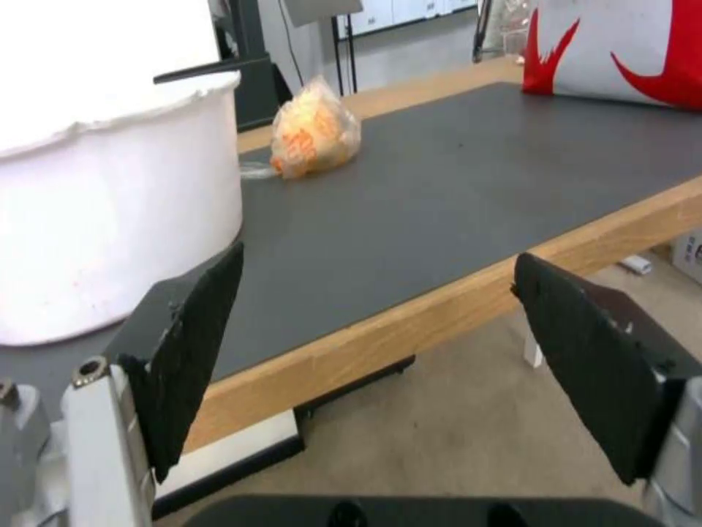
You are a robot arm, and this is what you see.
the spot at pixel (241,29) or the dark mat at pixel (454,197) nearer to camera dark mat at pixel (454,197)
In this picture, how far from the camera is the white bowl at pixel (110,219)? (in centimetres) 19.1
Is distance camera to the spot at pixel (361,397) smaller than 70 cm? nope
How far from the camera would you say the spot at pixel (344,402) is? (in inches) 47.3
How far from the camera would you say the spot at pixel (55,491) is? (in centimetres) 7.1
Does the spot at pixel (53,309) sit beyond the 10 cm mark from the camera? yep
